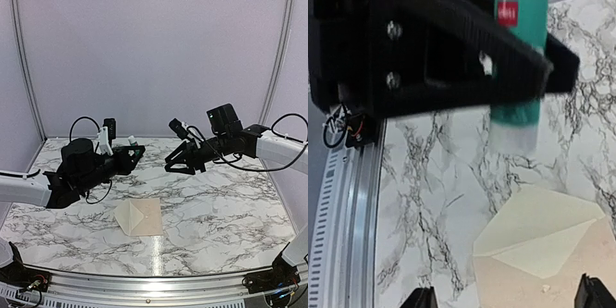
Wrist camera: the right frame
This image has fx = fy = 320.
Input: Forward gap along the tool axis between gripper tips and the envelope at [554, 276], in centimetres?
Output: 16.0
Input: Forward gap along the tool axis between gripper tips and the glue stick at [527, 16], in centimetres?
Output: 4.7
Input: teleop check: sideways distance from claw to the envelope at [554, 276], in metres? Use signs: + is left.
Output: -0.063
